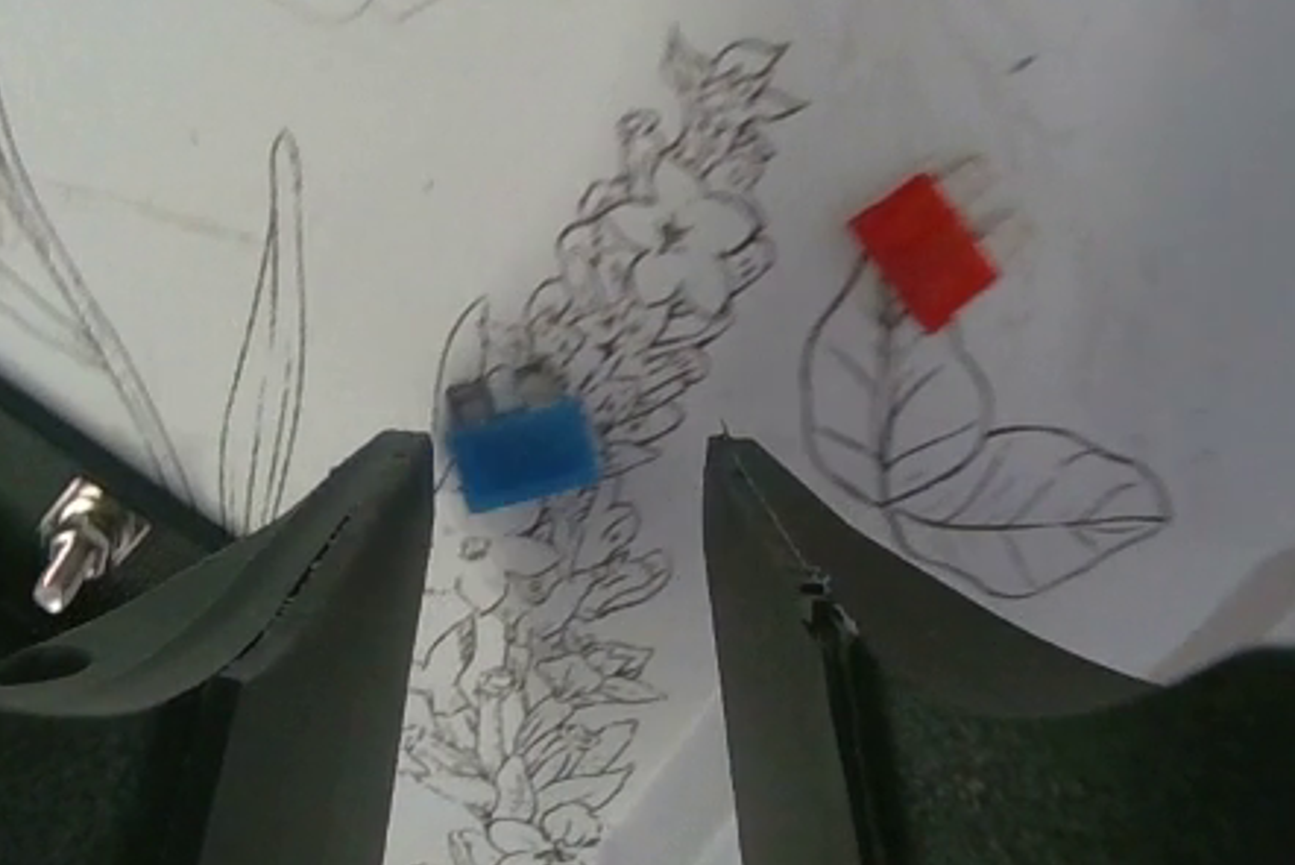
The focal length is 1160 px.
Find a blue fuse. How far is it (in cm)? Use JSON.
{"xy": [525, 447], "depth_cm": 15.7}
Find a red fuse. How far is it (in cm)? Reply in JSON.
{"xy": [915, 238], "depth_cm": 14.8}
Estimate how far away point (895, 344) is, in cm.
15.7
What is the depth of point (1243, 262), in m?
0.15
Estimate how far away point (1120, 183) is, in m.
0.15
